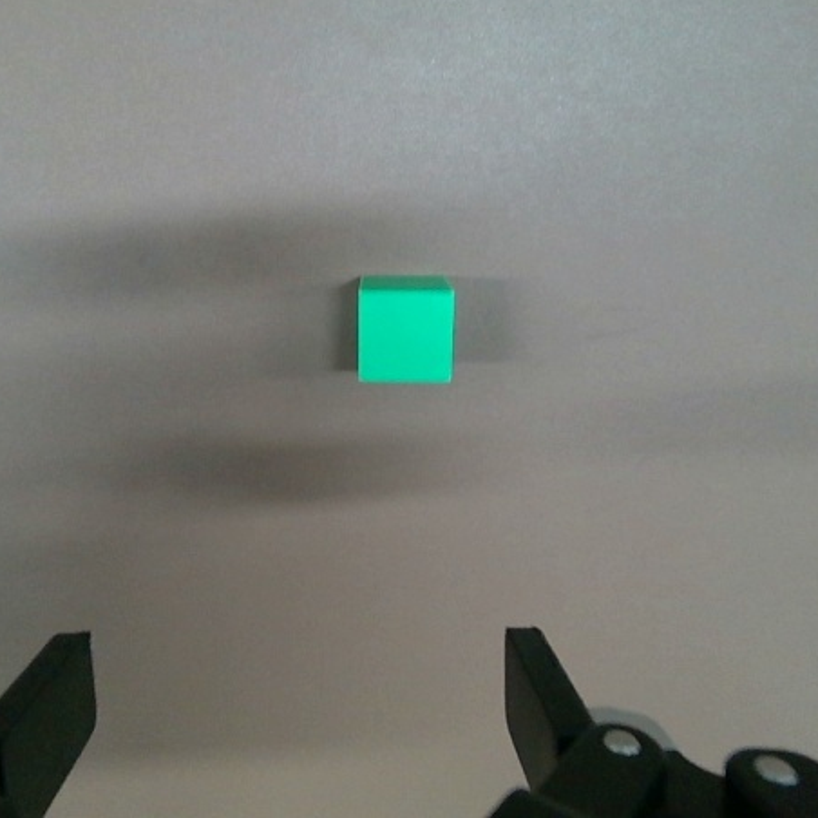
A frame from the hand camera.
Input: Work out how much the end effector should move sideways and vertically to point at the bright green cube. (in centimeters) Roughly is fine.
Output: The offset is 3 cm right and 8 cm up.
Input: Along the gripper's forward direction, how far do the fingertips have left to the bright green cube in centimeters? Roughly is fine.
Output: 11 cm from the fingertips.
